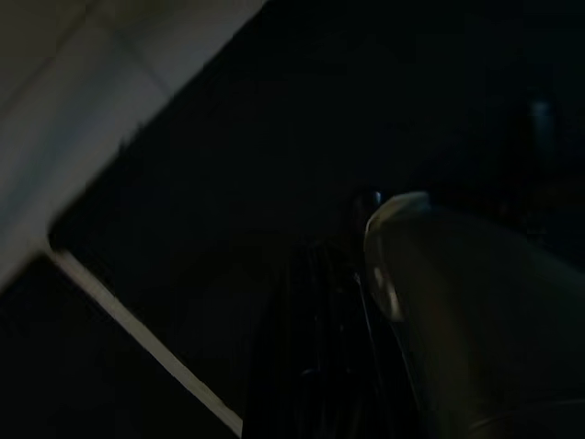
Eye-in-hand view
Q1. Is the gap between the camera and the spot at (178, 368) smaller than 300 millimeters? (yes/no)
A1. No.

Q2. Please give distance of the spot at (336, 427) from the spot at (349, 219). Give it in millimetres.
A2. Approximately 532 millimeters.

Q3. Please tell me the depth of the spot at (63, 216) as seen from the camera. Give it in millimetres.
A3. Approximately 611 millimeters.

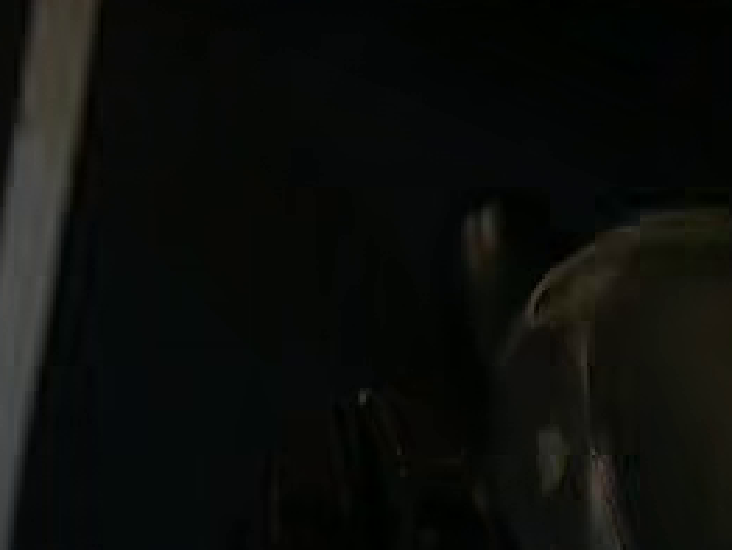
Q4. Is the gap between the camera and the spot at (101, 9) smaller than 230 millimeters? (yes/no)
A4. No.

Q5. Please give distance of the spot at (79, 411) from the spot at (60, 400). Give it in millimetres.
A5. Approximately 13 millimeters.

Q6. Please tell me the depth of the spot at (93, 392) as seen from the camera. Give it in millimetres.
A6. Approximately 625 millimeters.

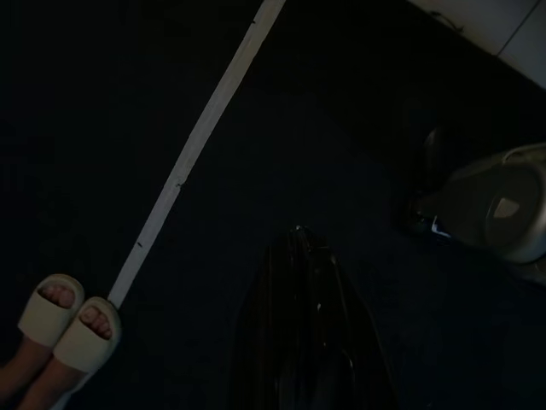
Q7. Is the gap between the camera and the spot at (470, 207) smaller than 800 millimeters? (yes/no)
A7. Yes.

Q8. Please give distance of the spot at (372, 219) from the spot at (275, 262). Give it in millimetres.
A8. Approximately 565 millimeters.

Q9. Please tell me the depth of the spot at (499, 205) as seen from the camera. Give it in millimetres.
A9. Approximately 272 millimeters.

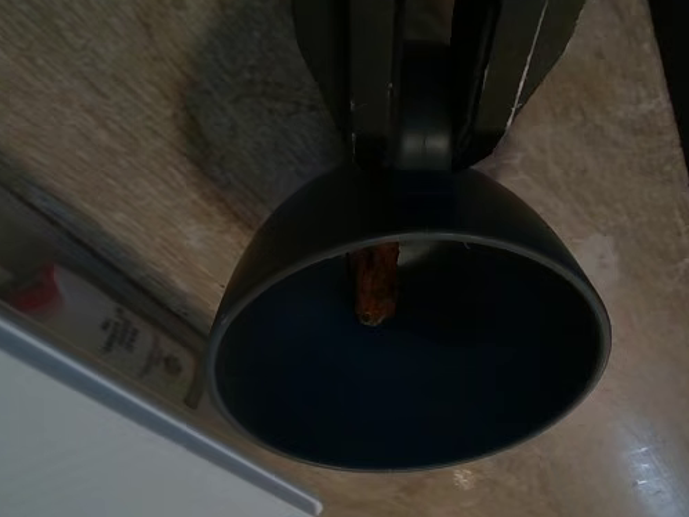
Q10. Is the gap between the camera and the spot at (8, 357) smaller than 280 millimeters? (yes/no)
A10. Yes.

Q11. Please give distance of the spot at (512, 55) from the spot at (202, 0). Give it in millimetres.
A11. Approximately 91 millimeters.

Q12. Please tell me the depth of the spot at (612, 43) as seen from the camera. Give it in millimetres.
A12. Approximately 146 millimeters.

